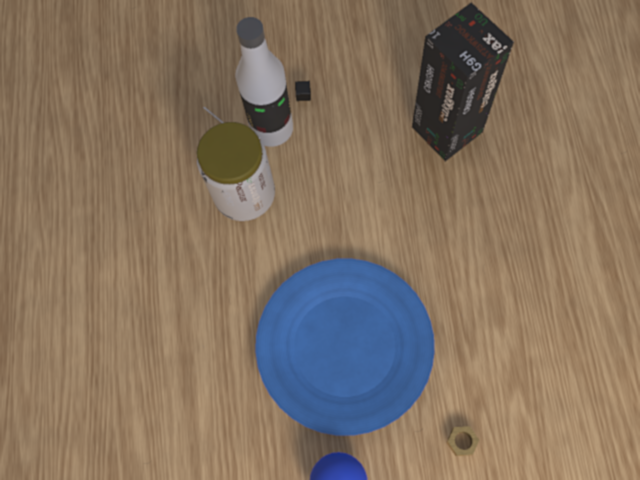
Between the spot at (x=516, y=50) and the plate seen at (x=345, y=347), the distance is 19.4in.
Between the jar seen at (x=236, y=170) and the nut seen at (x=472, y=439), the distance is 16.5in.
Between the block seen at (x=303, y=90) and the spot at (x=268, y=143), the distance is 3.5in.
Between the spot at (x=638, y=172) and the spot at (x=555, y=332), the distance is 9.9in.
